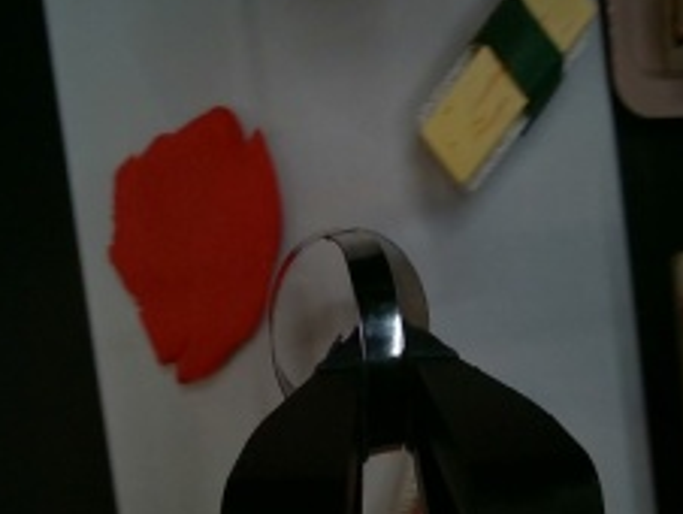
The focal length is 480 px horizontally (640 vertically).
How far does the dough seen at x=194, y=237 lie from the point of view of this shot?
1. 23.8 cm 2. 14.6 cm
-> 1
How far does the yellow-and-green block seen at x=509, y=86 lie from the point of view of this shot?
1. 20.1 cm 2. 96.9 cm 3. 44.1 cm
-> 1
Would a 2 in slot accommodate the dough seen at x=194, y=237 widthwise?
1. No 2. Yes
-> 1
